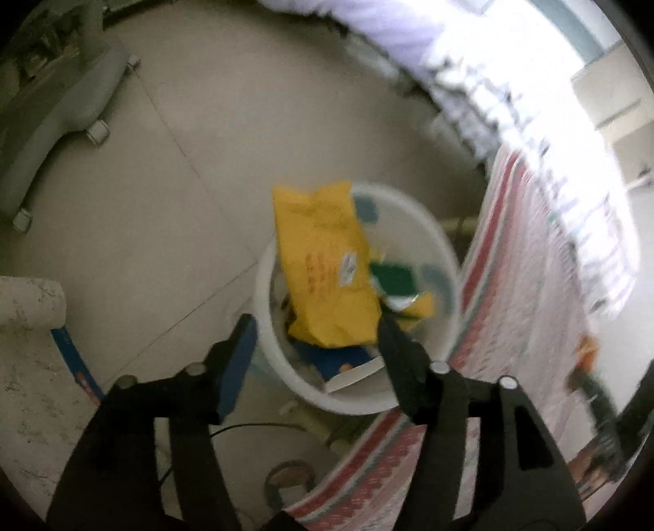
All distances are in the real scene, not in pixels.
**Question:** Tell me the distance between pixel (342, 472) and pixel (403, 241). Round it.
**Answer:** They're about 23 centimeters apart.

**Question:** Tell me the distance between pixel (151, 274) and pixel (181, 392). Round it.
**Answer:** They're about 43 centimeters apart.

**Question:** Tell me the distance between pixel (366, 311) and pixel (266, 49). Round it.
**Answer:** They're about 84 centimeters apart.

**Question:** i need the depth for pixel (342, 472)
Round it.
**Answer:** Depth: 17 centimeters.

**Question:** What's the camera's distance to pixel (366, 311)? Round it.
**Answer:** Close to 17 centimeters.

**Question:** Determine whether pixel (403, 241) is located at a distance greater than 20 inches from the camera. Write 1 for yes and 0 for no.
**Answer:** 0

